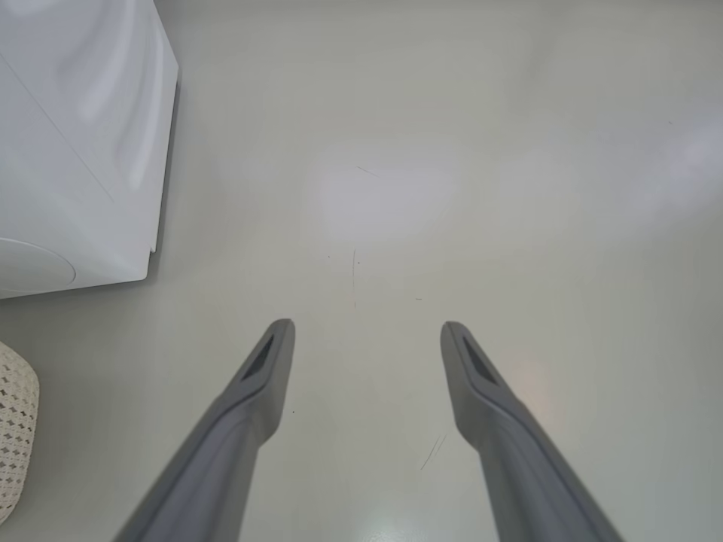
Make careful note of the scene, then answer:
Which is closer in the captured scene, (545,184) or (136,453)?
(136,453)

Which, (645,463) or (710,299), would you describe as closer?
(645,463)

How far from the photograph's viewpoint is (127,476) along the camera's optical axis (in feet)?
1.06

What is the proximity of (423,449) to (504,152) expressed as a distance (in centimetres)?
40.0

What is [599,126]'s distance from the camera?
1.777ft

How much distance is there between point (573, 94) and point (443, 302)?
433 millimetres

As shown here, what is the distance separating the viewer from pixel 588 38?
65.6 centimetres

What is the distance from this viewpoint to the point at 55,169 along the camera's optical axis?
0.872 ft

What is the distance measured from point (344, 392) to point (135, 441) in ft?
0.66

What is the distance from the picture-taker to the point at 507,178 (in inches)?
19.36

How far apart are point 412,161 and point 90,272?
404mm

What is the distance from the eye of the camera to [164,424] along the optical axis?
1.133 feet

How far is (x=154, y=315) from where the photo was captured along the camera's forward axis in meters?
0.40

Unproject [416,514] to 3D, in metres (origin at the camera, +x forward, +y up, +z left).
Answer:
(0.312, -0.208, -0.047)

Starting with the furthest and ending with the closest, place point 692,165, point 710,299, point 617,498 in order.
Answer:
point 692,165
point 710,299
point 617,498

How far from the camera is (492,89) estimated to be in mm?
580

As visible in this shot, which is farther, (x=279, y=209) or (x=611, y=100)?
(x=611, y=100)

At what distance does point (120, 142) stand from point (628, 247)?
57.7 cm

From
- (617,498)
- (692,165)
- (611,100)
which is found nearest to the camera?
(617,498)

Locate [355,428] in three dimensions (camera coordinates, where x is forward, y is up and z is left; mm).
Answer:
(345, -147, 5)

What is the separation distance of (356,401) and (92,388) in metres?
0.27

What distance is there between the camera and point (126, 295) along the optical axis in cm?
40.7

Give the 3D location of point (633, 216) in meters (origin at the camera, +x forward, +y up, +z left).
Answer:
(0.462, 0.068, -0.341)
